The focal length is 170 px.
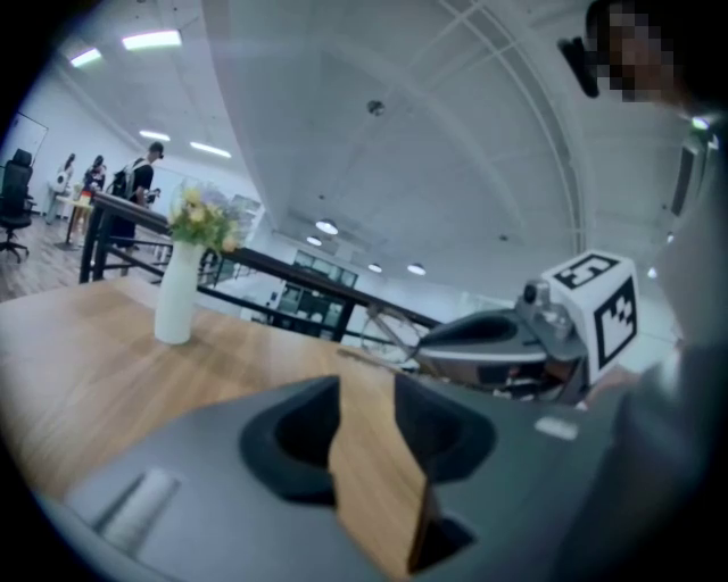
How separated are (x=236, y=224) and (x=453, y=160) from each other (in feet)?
10.89

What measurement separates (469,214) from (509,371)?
4225mm

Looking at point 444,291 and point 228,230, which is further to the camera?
point 444,291

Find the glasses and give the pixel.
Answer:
(389, 329)

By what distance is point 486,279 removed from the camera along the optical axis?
513.7 centimetres

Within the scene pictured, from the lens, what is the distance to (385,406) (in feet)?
1.32

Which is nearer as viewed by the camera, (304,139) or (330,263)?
(304,139)

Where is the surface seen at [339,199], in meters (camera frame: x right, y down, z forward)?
(-0.692, -2.431, 4.204)

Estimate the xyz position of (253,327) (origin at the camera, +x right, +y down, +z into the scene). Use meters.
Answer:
(-0.403, 0.133, 0.544)

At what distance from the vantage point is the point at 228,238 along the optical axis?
1.028 feet

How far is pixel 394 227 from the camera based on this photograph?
4.76 meters

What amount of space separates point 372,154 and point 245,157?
2132 millimetres

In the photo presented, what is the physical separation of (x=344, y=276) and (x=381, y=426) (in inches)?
258.15

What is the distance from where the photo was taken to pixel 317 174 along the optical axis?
343.8cm

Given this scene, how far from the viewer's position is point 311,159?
9.958 ft

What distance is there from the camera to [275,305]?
576.2 cm

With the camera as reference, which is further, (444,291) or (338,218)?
(444,291)

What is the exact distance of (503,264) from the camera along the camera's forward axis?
167.46 inches
